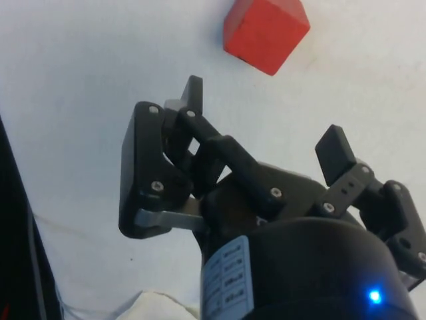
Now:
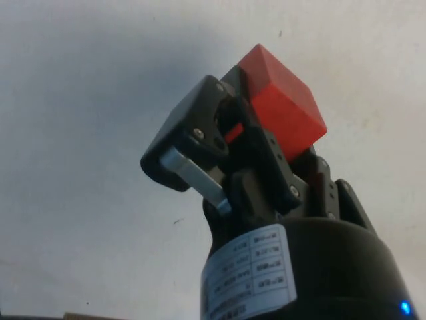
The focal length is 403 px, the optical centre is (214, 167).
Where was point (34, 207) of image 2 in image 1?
[79, 160]
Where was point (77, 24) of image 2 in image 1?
out of view
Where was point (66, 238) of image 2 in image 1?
[109, 192]
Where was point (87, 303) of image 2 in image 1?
[132, 258]
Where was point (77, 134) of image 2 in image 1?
[115, 84]
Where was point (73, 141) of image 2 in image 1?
[112, 91]
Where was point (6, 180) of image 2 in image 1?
[51, 132]
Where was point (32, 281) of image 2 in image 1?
[80, 234]
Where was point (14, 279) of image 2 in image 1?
[63, 232]
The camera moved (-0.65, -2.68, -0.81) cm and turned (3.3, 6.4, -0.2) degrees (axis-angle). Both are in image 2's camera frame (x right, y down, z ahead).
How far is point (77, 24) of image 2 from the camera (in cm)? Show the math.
Same point in image 1: out of view, so can't triangulate
Depth: about 33.2 cm
